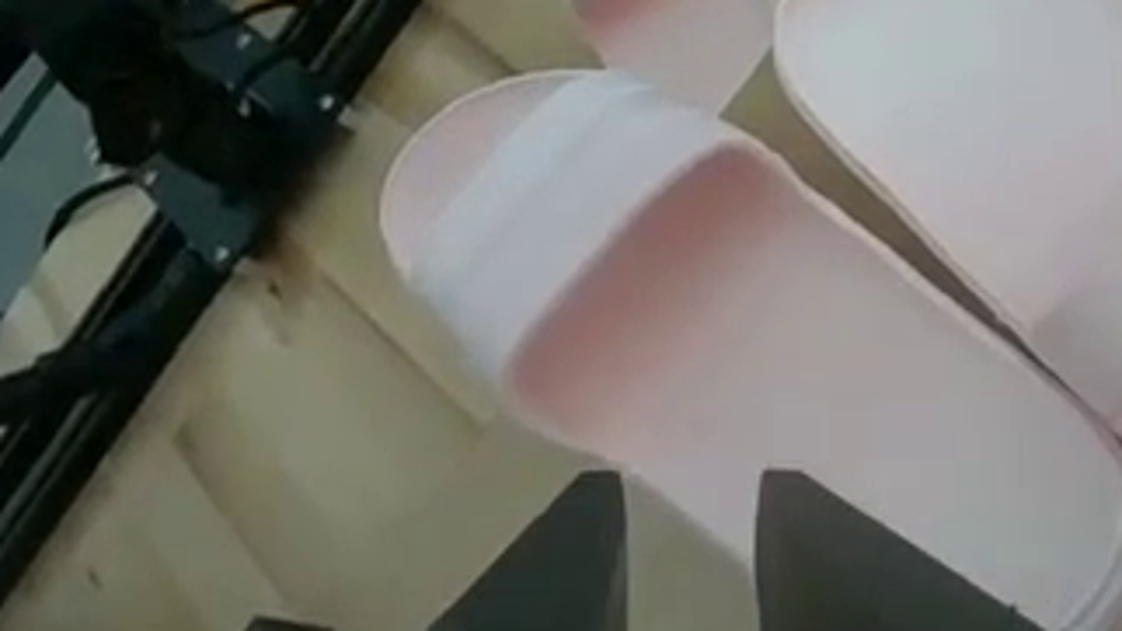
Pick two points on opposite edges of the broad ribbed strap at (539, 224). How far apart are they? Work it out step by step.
Real span ≈ 8.4 cm
Edges: (445, 318), (663, 103)
Apparent span = √((663 - 445)² + (318 - 103)²) = 306 px
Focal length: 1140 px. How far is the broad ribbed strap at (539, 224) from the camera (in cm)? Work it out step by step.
Depth = focal length · real span / apparent span = 1140 · 8.4 / 306 = 31.3 cm
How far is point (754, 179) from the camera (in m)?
0.291
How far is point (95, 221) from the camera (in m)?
0.775
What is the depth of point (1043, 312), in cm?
24.6
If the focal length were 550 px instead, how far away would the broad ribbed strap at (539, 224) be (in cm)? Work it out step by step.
Depth = focal length · real span / apparent span = 550 · 8.4 / 306 = 15.1 cm
